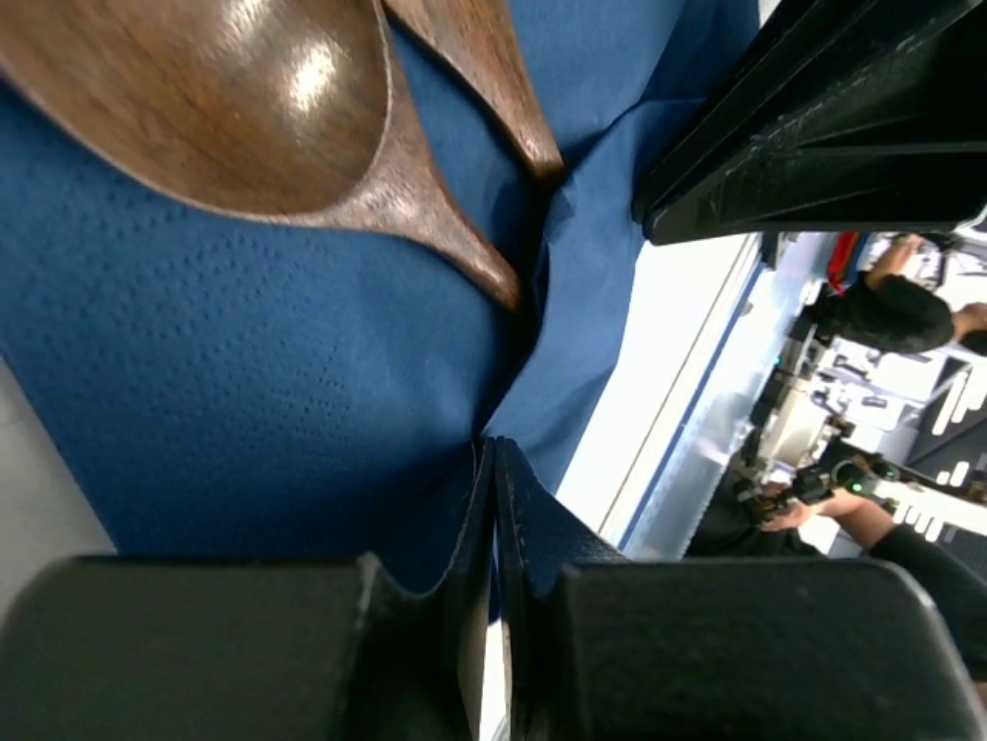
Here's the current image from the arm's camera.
Test item: indicate whether the paper napkin at (232, 403) is located left or right of the gripper. -> I'm going with left.
Is the utensils at (232, 93) rightward of where the gripper currently is? -> No.
Please report the distance between the lens and the paper napkin at (232, 403). (in inches) -> Depth: 3.2 inches.
From this vantage point, how far off is the utensils at (232, 93) in inches? -> 2.4 inches, roughly.
